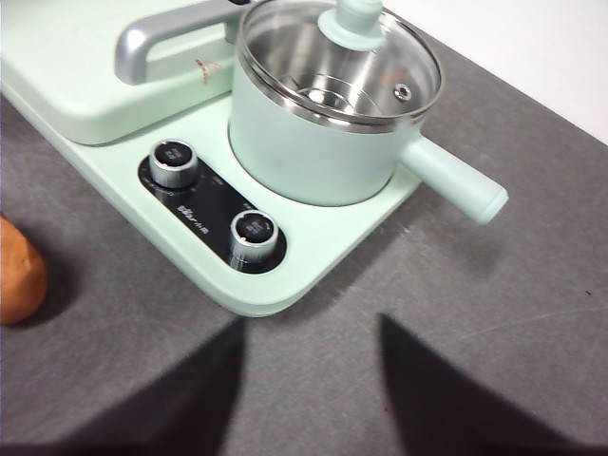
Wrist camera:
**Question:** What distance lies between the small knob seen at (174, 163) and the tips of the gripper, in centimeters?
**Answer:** 22.3 cm

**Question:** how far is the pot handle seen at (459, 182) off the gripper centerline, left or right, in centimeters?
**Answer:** right: 10.6 cm

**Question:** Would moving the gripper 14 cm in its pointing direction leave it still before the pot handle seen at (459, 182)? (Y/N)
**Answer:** Y

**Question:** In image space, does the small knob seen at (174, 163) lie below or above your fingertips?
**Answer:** above

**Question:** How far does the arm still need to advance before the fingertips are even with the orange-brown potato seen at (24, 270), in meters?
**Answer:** 0.142 m

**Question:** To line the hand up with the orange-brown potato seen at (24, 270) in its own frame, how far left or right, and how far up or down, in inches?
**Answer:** left: 7.2 in, then down: 2.1 in

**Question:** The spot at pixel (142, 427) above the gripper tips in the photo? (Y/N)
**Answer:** N

